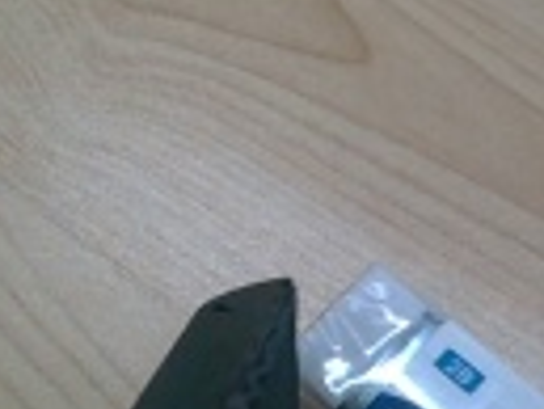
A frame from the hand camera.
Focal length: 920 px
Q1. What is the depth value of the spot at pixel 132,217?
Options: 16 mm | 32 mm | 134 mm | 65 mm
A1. 134 mm

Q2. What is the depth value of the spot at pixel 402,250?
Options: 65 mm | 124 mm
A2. 124 mm

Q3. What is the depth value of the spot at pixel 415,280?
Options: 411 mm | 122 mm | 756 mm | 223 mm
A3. 122 mm

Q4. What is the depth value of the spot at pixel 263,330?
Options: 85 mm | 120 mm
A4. 85 mm

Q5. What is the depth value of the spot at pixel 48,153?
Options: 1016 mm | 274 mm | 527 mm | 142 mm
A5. 142 mm

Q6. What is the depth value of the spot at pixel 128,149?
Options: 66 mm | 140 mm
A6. 140 mm

